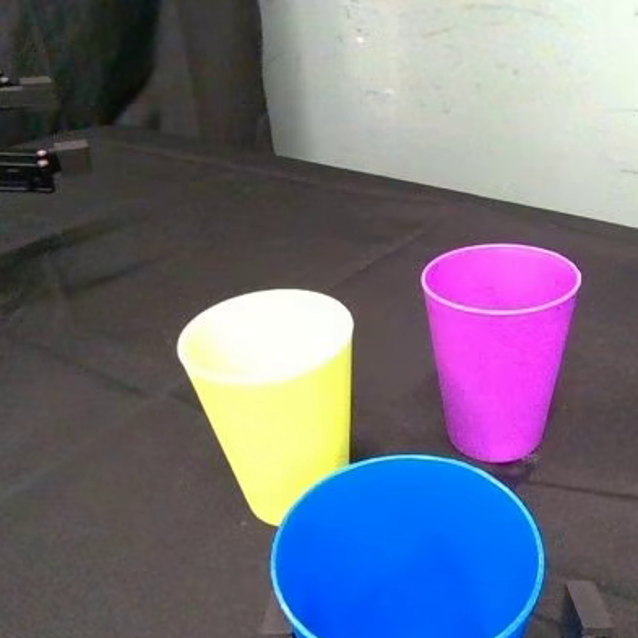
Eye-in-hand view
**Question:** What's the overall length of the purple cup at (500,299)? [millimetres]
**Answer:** The estimate for the length of the purple cup at (500,299) is 97 millimeters.

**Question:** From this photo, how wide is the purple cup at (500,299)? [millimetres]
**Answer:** The real width of the purple cup at (500,299) is roughly 51 millimeters.

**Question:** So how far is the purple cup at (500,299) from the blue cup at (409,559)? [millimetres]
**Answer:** The vector from the purple cup at (500,299) to the blue cup at (409,559) has a length of 144 millimeters.

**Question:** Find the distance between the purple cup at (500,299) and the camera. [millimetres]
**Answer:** The purple cup at (500,299) sits 294 millimeters from the camera.

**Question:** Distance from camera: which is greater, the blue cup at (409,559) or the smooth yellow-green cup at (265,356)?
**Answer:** In terms of distance to the camera, between the blue cup at (409,559) and the smooth yellow-green cup at (265,356) the larger belongs to the smooth yellow-green cup.

